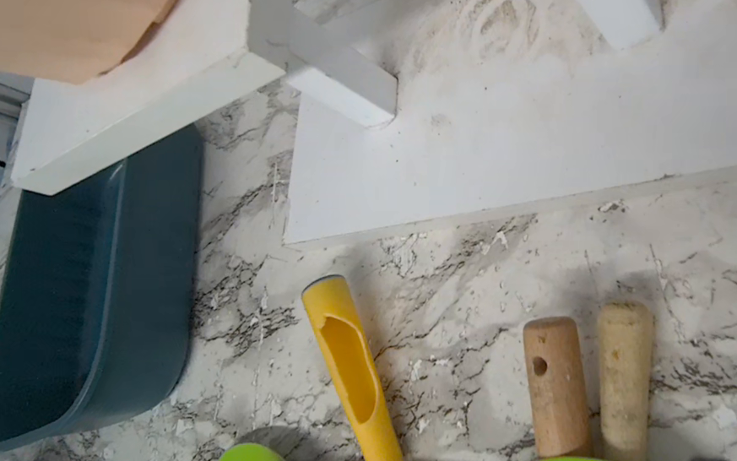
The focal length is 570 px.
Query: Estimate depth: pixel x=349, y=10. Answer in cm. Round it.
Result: 42
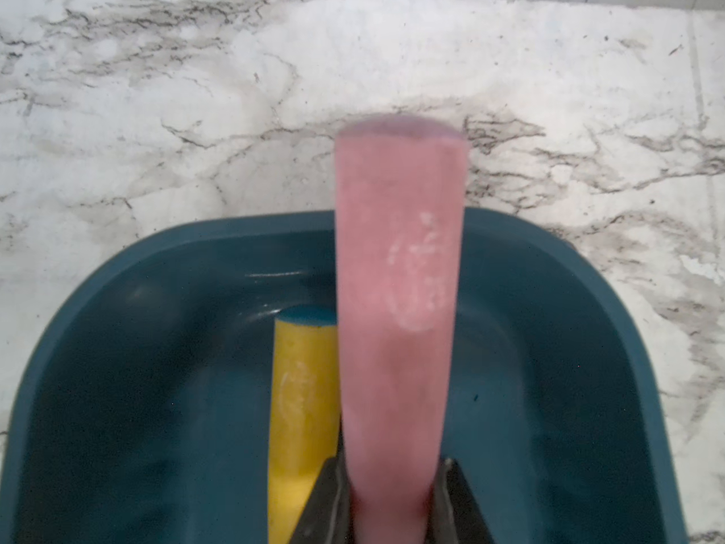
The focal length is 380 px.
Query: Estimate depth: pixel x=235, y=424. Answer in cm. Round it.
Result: 16
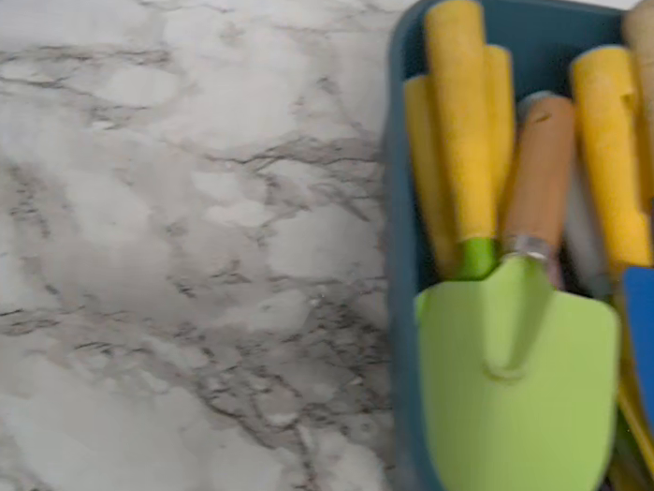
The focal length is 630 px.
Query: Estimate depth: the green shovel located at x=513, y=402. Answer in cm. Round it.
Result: 22
